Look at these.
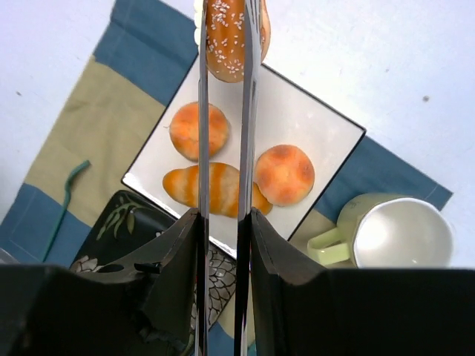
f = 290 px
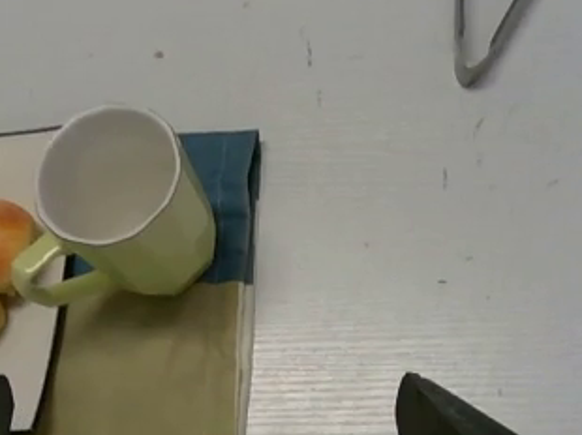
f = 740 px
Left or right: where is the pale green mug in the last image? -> left
